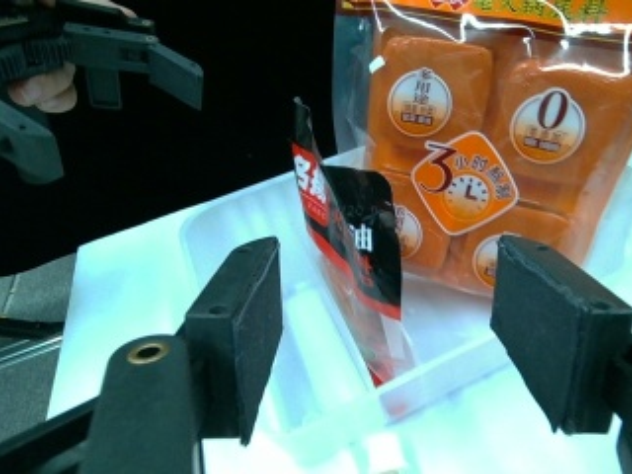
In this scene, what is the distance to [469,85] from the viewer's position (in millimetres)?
219

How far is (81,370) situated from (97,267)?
0.367ft

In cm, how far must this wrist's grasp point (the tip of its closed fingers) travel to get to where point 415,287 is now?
20.0

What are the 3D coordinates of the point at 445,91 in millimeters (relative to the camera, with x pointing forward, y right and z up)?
(225, 70, 78)

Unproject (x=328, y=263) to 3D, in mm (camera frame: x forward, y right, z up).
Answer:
(227, 7, -14)

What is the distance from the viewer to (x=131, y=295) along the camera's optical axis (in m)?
0.364

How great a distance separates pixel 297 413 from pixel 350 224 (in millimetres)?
138

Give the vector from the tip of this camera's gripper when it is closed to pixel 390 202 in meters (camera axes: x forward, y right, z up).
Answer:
(0.064, 0.012, 0.021)

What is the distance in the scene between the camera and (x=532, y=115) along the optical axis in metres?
0.210

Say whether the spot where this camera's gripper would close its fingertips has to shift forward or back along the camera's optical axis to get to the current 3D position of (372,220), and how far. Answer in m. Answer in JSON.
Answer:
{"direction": "forward", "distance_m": 0.061}

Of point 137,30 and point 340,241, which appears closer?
point 340,241

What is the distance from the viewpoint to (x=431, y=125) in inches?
9.26

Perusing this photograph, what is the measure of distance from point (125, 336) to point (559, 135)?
31.9 cm

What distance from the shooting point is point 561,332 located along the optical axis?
7.3 cm

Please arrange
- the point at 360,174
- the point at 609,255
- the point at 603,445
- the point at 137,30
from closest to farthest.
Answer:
the point at 360,174
the point at 603,445
the point at 609,255
the point at 137,30

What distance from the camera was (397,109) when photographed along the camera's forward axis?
0.785ft

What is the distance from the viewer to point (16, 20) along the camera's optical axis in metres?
0.240

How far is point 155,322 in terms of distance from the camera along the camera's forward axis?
0.336m

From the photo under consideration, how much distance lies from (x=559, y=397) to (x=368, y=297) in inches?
4.70

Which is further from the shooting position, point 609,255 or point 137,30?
point 137,30

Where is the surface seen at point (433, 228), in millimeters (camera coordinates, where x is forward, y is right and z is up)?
(255, 72, 5)

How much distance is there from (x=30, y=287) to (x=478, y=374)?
173.9cm

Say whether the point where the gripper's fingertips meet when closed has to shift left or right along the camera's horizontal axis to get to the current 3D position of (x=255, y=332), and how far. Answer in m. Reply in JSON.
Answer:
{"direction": "left", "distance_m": 0.030}

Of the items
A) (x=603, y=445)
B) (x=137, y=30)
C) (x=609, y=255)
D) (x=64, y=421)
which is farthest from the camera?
(x=137, y=30)

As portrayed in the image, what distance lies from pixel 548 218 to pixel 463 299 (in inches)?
3.28

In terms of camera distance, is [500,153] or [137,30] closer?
[500,153]

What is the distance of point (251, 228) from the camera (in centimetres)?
28.8
